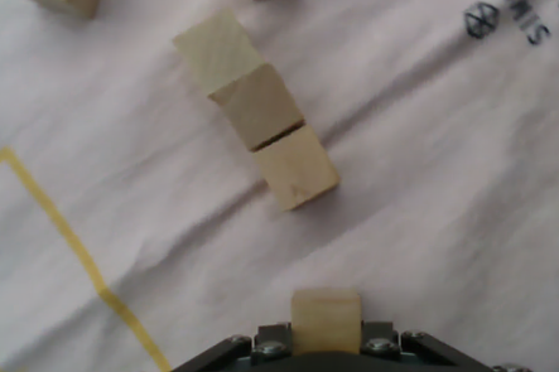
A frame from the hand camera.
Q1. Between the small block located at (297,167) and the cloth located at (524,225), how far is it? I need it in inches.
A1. The straight-line distance between the cloth located at (524,225) and the small block located at (297,167) is 4.7 in.

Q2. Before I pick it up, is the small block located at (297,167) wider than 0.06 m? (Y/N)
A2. N

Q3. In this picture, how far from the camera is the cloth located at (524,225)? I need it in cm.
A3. Measured from the camera, the cloth located at (524,225) is 28.5 cm away.

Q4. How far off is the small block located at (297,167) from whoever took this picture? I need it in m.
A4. Along the camera's viewing axis, the small block located at (297,167) is 0.255 m out.

